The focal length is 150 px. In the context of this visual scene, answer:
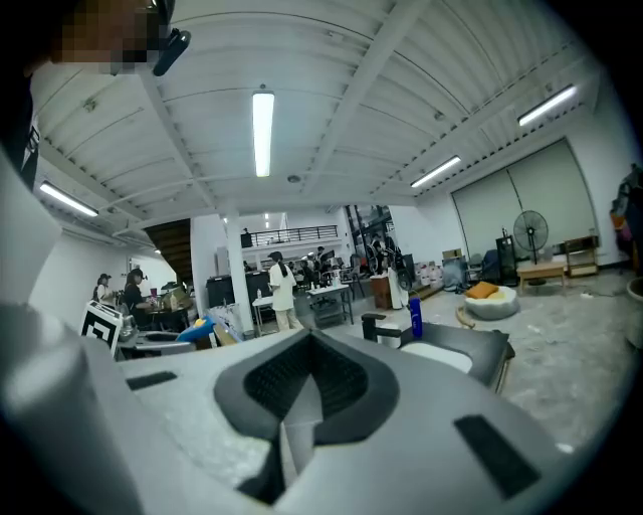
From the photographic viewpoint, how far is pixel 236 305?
7.829 feet

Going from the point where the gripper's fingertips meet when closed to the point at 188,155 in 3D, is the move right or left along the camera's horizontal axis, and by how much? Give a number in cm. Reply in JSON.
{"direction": "left", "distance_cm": 164.0}

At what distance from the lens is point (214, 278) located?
2.674 metres

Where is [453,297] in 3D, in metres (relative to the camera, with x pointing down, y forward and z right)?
(0.906, 2.667, 3.173)

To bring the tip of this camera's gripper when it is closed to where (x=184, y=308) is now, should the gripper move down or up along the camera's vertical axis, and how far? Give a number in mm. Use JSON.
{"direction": "down", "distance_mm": 882}

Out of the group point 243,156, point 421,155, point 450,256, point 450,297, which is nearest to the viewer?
point 243,156

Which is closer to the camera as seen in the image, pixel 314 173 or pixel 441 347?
pixel 441 347

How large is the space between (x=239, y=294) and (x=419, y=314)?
2.735 metres

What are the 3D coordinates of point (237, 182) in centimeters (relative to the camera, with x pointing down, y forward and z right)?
(-132.5, 236.9, -134.7)

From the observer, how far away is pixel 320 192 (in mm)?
3309

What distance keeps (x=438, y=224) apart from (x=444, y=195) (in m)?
0.898

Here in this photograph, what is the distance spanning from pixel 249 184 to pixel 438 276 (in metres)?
5.069

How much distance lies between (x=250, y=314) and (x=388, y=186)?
4.276 m

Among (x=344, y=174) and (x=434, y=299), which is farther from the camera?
(x=434, y=299)

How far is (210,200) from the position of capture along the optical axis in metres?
2.381

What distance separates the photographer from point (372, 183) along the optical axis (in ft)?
10.521

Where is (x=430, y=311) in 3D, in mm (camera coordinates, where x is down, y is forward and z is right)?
(1049, 2433, 2268)

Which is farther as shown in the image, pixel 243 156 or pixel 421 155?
pixel 421 155

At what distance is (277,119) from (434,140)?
2.542 metres

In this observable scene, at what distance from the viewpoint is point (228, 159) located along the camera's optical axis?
1791mm

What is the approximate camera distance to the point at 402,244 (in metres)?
5.189

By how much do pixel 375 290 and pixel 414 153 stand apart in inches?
117.20

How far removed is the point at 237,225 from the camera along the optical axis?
272.3cm

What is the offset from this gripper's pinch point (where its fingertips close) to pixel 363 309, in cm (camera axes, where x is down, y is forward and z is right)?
(114.5, 319.5, 114.5)

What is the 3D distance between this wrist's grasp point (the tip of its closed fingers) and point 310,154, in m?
2.557

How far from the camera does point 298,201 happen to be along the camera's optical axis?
314.6 centimetres

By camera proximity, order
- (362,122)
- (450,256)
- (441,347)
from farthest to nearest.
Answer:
(450,256), (362,122), (441,347)
